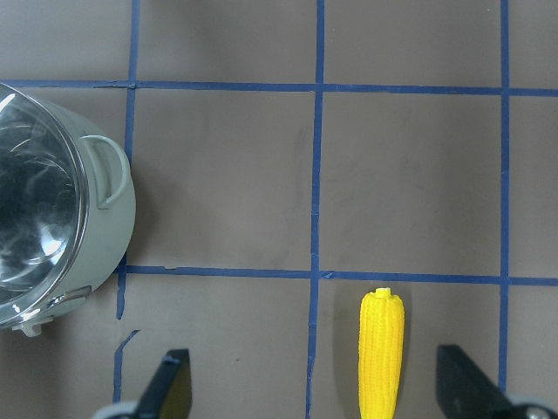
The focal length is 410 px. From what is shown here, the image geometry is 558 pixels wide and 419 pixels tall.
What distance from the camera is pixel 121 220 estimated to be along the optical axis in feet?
1.443

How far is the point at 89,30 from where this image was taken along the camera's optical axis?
20.57 inches

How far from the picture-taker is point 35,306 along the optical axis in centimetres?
37.8

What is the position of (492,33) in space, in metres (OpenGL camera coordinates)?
(0.268, 0.224, -0.509)

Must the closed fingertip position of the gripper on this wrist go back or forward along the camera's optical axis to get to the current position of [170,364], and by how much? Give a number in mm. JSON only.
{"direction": "back", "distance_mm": 29}

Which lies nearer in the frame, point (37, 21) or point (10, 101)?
point (10, 101)

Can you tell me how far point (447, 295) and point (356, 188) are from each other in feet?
0.573

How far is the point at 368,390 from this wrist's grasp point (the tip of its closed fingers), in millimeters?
349

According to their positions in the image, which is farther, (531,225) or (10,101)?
(531,225)

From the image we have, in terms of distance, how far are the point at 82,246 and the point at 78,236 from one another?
0.011 metres

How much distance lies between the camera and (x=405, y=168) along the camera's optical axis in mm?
508

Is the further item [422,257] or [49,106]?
[422,257]

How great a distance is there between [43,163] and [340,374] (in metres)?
0.435

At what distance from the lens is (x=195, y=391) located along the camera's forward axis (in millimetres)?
506

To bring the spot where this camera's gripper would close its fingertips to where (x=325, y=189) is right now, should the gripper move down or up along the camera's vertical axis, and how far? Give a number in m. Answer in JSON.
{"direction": "up", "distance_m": 0.084}

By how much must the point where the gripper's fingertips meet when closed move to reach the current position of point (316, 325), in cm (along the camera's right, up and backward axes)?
(3.3, -8.5, -34.5)

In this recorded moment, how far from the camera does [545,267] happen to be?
499 millimetres

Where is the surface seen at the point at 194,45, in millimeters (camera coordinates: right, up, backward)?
(-110, 212, -519)

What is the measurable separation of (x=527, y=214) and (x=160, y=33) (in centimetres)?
51.7

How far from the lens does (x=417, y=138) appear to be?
50.8 centimetres

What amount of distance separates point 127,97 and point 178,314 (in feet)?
0.933

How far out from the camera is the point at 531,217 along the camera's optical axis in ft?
1.646

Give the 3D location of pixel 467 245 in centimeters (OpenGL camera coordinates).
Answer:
(23.3, -4.3, -50.3)

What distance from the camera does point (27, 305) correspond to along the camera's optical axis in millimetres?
378

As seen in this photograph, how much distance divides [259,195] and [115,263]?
0.187 meters
